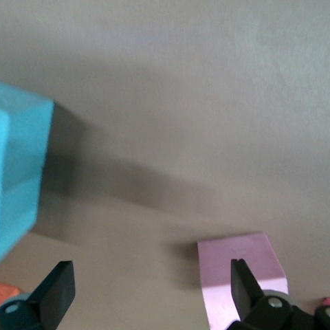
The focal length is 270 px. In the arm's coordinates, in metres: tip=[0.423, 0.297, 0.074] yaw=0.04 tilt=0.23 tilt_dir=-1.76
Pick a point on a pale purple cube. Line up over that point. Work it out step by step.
Pale purple cube: pixel (217, 266)
Going straight down, the gripper lands at: (162, 203)
Offset right in the picture ~ 0.046 m
Offset up in the picture ~ -0.039 m
Picture right, in the arm's axes = (cos(yaw), sin(yaw)) = (cos(0.04), sin(0.04)) = (0.999, 0.040)
Picture up, in the arm's axes = (-sin(yaw), cos(yaw)) = (-0.040, 0.999)
Move = offset right * picture right + offset up * picture up = 0.046 * (0.999, 0.040) + (-0.039) * (-0.040, 0.999) = (0.048, -0.037) m
Target = tip + move = (0.423, 0.297) + (0.048, -0.037) = (0.471, 0.260) m
Length of the move = sqrt(0.048**2 + (-0.037)**2) = 0.061 m
Lined up before moving (within 0.02 m)? 0.061 >= 0.02, so no
